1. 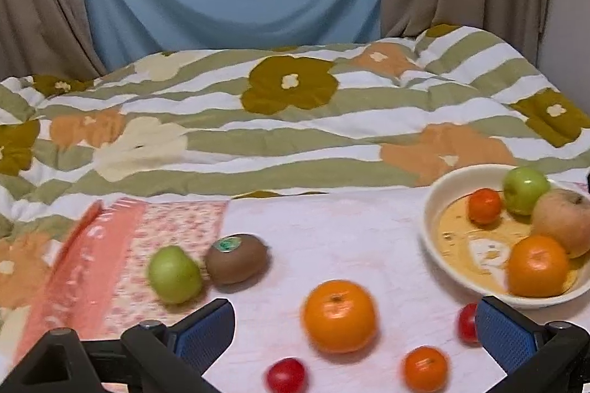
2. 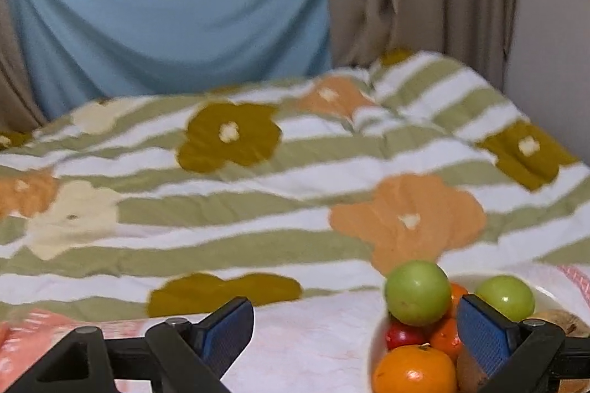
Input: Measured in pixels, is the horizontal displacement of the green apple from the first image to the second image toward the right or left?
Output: Right
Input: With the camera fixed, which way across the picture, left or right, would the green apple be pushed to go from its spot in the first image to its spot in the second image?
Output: Right
